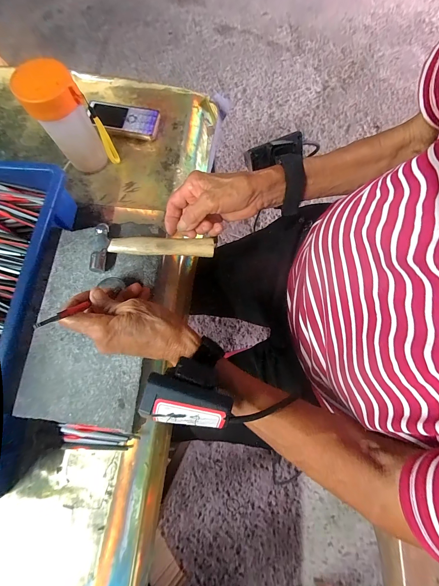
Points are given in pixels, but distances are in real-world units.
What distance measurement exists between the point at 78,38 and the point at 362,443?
190.0 centimetres

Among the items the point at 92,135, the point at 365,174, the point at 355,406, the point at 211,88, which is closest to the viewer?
the point at 355,406

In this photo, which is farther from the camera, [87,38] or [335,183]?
[87,38]

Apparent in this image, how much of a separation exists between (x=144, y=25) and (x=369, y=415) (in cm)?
188.4

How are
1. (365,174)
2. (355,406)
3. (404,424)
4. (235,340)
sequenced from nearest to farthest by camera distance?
(404,424), (355,406), (365,174), (235,340)

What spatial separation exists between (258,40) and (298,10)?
0.321 meters

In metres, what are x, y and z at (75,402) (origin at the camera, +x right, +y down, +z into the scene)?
(-0.157, 0.119, 0.285)

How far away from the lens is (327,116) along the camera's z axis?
1146 mm

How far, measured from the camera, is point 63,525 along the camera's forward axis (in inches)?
11.68

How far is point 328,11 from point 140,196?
1700 mm

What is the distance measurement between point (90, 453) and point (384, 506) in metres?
0.310

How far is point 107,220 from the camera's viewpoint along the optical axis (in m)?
0.414

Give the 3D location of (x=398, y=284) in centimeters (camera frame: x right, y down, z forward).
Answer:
(13.1, -0.6, 19.1)

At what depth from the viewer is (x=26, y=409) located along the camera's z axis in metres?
0.283

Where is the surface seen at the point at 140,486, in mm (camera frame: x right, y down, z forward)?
(-98, 239, 323)

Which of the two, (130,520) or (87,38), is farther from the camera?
(87,38)

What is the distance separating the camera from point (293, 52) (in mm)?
1263

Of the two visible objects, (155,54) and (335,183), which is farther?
(155,54)

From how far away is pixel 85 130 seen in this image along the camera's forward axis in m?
0.373

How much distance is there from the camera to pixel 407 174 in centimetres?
19.6

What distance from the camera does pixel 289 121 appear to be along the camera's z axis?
1.138m

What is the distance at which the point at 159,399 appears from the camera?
0.649ft

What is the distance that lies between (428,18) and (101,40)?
1.604 meters
